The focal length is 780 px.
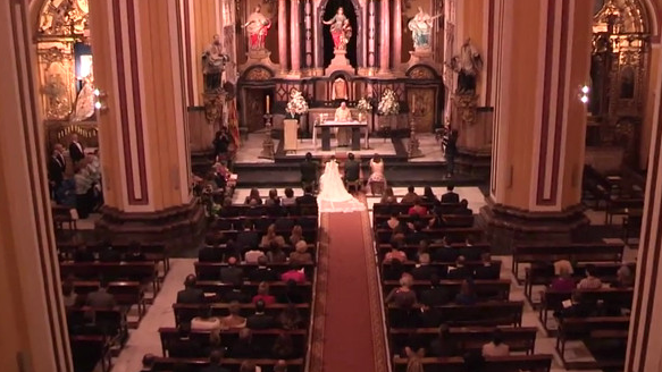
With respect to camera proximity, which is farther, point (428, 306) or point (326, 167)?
point (326, 167)

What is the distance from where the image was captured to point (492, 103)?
20.7 meters

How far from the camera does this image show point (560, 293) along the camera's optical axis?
11.6 metres

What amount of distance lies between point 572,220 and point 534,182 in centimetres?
107

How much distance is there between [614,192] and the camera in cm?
1788

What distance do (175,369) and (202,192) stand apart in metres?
8.97

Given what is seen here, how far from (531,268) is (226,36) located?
1380 centimetres

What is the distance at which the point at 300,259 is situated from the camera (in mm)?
12591

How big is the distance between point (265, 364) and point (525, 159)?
7353mm

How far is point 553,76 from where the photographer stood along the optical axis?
14.0 metres

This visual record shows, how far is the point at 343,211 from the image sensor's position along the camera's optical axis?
18078mm

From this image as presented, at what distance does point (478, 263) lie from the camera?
40.2 feet

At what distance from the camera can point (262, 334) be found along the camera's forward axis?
9922 millimetres

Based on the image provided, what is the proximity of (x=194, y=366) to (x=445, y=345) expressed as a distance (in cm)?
299

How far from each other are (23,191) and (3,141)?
50 centimetres

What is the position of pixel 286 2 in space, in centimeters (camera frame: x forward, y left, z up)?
(2680, 153, 634)

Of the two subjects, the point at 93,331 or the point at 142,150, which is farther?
the point at 142,150

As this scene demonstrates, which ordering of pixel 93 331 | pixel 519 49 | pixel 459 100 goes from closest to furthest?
1. pixel 93 331
2. pixel 519 49
3. pixel 459 100

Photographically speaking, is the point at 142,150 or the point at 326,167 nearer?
the point at 142,150

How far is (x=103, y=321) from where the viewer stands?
10912 mm

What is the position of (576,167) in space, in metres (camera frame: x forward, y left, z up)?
(14.68, -4.65, 0.35)

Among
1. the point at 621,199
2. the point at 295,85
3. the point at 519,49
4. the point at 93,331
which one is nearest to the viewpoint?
the point at 93,331

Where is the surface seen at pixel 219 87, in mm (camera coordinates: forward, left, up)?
(22265, 3193, 2818)
